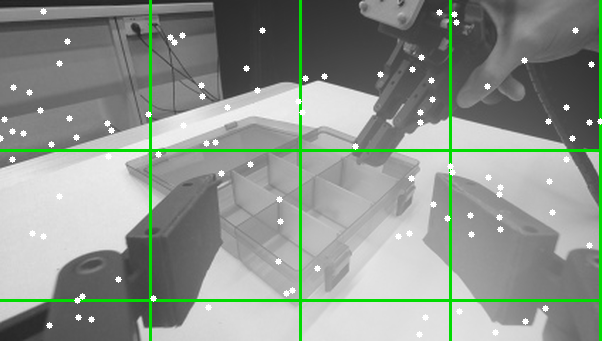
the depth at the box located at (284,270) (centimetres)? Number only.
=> 20.5
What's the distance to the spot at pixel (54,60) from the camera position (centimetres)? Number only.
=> 131.7
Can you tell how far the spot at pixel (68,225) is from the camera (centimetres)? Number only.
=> 28.4
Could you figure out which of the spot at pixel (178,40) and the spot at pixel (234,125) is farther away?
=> spot at pixel (178,40)
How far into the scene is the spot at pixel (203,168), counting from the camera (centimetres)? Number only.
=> 37.4
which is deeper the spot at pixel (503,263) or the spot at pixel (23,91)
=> spot at pixel (23,91)
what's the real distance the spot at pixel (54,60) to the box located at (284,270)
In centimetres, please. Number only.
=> 162.4
